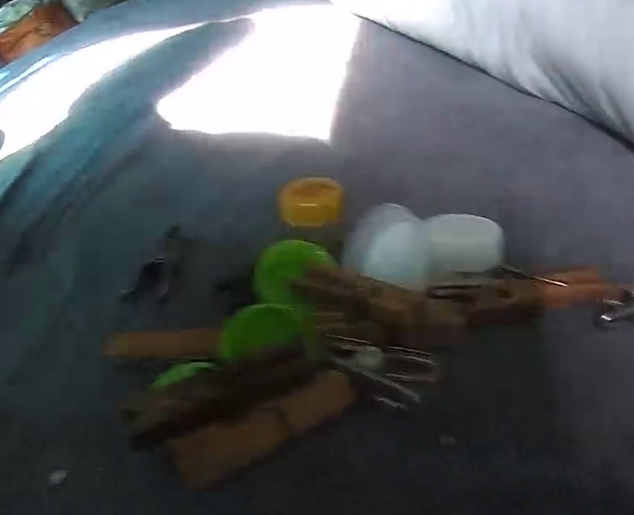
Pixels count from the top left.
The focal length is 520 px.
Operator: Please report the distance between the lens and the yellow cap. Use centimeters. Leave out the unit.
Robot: 24
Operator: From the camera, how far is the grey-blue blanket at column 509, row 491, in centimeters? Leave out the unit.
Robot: 12
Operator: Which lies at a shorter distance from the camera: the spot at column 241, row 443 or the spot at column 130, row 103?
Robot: spot at column 241, row 443
